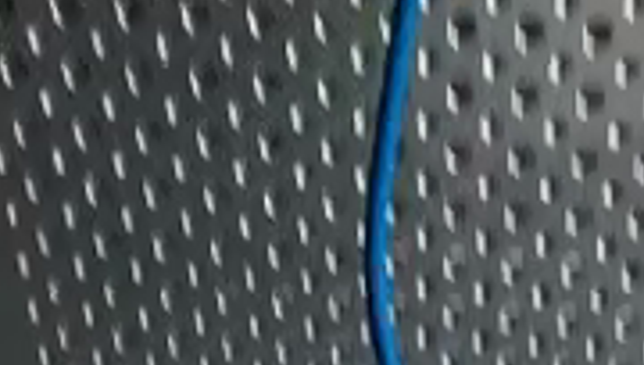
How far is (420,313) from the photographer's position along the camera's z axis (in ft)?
1.211

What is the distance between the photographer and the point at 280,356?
1.274ft

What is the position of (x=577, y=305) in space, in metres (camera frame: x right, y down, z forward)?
(0.087, 0.041, 0.357)

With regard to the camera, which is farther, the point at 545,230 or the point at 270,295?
the point at 270,295

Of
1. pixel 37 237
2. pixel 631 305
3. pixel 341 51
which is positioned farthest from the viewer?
pixel 37 237

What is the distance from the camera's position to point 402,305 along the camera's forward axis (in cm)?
37.0

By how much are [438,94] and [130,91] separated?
0.315 ft

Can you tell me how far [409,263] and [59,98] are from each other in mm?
123

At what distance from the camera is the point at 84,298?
1.278 ft

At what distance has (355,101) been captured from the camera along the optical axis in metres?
0.337

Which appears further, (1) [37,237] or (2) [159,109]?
(1) [37,237]

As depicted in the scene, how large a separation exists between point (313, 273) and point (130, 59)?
0.302 feet

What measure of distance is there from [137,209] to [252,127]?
0.052m

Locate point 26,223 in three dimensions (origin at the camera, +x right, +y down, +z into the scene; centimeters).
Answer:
(-9.9, 1.5, 37.9)

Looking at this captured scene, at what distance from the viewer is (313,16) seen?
32.7 centimetres

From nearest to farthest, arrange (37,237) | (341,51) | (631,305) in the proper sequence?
(341,51), (631,305), (37,237)

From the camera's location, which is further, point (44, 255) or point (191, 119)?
point (44, 255)

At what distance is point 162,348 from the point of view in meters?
0.394

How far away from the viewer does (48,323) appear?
15.65 inches

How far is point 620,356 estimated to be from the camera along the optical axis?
1.192 feet

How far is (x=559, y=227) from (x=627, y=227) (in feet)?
0.072

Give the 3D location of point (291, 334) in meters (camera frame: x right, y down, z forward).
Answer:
(-0.011, 0.054, 0.382)

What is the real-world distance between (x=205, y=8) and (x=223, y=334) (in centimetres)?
11.8
